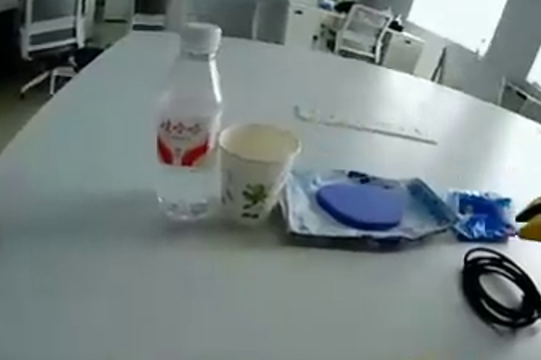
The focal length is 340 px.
If you stuck a marker halfway between the paper cup at x=258, y=151 and the blue packet at x=487, y=218, which side of the marker would the paper cup at x=258, y=151 be on, left or right? left
Pushing the blue packet at x=487, y=218 leftward: does that bring it nearer the image centre? yes
If the paper cup at x=258, y=151 is ranked as more distant from the camera than the blue packet at x=487, y=218, is that ranking correct or wrong? wrong
Someone says the blue packet at x=487, y=218 is farther from the camera than the paper cup at x=258, y=151. Are they right? yes
